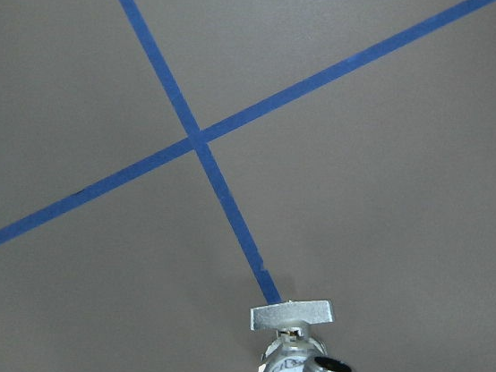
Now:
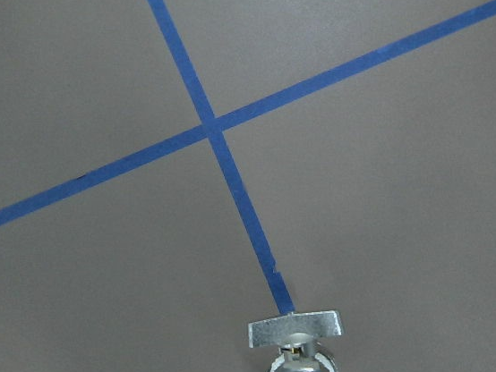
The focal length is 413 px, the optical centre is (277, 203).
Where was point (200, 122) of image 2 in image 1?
[187, 136]
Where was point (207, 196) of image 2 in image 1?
[197, 203]
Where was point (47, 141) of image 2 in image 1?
[45, 160]
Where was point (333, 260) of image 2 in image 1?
[315, 256]
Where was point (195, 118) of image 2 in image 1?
[181, 132]
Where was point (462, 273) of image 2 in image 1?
[431, 261]
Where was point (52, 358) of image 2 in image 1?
[65, 358]
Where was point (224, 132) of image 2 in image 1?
[209, 144]
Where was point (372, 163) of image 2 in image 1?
[346, 165]
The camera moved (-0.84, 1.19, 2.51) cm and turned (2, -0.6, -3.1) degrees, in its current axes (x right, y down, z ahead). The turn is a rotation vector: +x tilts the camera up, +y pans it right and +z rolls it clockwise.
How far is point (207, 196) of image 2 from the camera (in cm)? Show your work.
Match in image 1: (197, 203)
Lens distortion: small
Without the rotation = (197, 203) rotated by (-2, 0.6, 3.1) degrees = (201, 213)
Shift in y = 213 − 196 = 17 px
Pixels from centre = 213 − 203 = 10 px
Depth = (focal length × move down − pixels from centre × move ahead) ÷ shift = (413 × 1.19 − 10 × 2.51) ÷ 17 = (491.47 − 25.1) ÷ 17 = 466.37 ÷ 17 = 27.4 cm
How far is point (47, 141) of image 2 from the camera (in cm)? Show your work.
Match in image 1: (45, 160)
Lens distortion: small
Without the rotation = (45, 160) rotated by (-2, 0.6, 3.1) degrees = (54, 162)
Shift in y = 162 − 141 = 21 px
Pixels from centre = 162 − 203 = -41 px
Depth = (focal length × move down − pixels from centre × move ahead) ÷ shift = (413 × 1.19 − (-41) × 2.51) ÷ 21 = (491.47 − (-102.91)) ÷ 21 = 594.38 ÷ 21 = 28.3 cm
